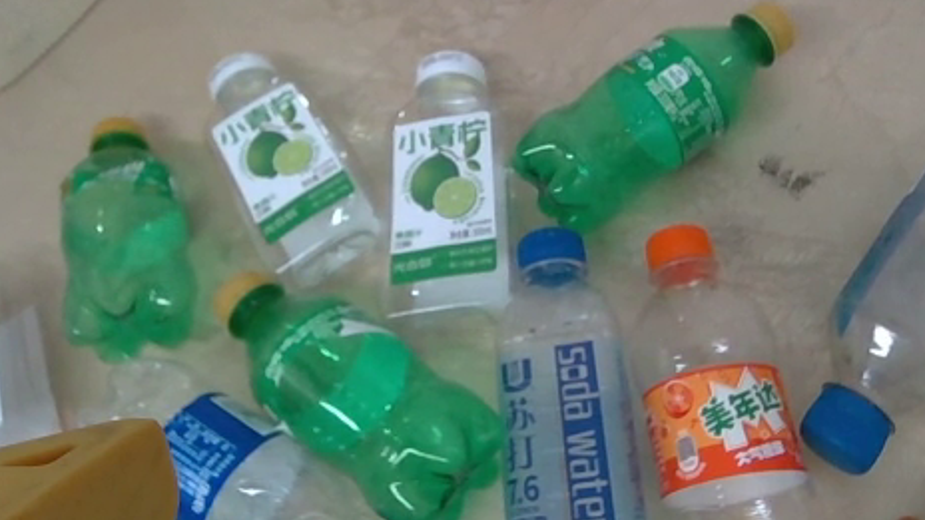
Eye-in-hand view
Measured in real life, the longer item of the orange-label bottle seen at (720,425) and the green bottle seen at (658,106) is the green bottle.
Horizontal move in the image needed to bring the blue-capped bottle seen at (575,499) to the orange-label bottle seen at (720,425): right.
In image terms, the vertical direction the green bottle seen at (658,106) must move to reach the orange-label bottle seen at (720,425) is down.
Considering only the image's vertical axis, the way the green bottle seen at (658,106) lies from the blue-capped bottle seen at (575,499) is up.
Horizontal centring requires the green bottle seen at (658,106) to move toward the left.
